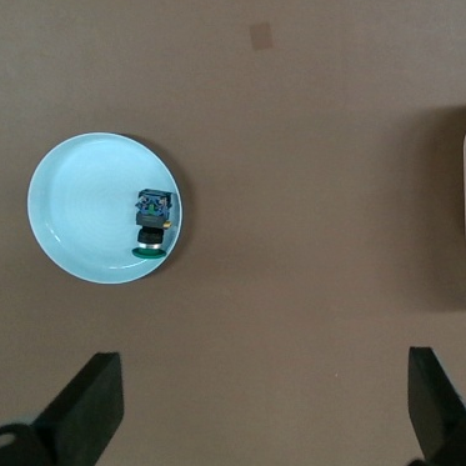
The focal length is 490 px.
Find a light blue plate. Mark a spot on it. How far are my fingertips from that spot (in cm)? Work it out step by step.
Where the fingertips would meet: pixel (268, 357), depth: about 16.4 cm
Light blue plate: pixel (88, 181), depth: about 58.3 cm
Ahead = object depth - fingertip depth = 58.3 - 16.4 = 41.9 cm
Right of the fingertips: about -24.4 cm
Down from the fingertips: about -5.3 cm
Straight-line distance = sqrt(ahead^2 + right^2 + down^2) = sqrt(41.9^2 + (-24.4)^2 + (-5.3)^2) = 48.8 cm
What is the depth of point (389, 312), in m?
0.611
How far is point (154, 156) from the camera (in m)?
0.566
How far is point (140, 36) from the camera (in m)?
0.558
